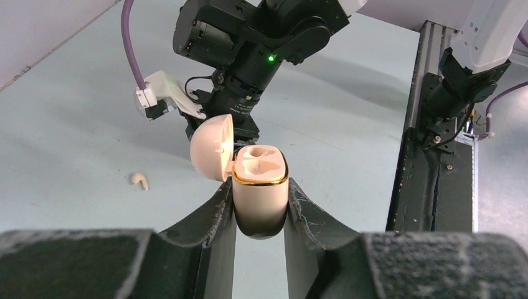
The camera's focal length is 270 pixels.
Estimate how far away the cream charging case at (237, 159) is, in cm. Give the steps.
Actual size ≈ 5.0 cm
Edges: (208, 119), (283, 222)
Size in pixels = √((283 - 208)² + (222 - 119)²) = 127 px
Distance = focal length · actual size / size in pixels = 270 · 5.0 / 127 = 10.6 cm
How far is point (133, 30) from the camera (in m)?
0.59
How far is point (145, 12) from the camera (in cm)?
62.6
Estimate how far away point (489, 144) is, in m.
0.51
